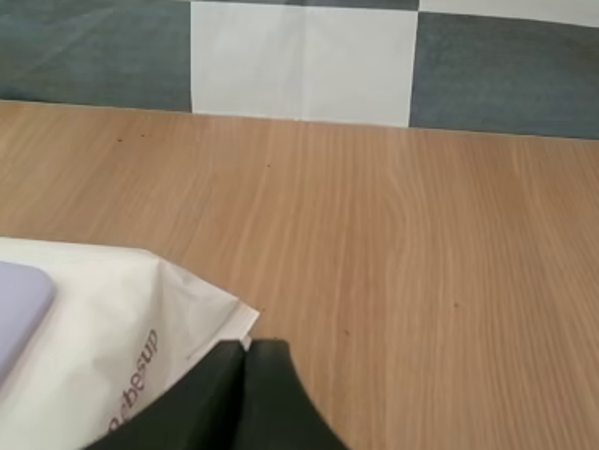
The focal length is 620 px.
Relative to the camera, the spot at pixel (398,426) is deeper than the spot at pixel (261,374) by six inches.
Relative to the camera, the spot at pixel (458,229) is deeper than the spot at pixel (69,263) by five inches.
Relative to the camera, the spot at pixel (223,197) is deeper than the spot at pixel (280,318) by three inches.
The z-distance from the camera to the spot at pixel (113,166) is fifteen inches.
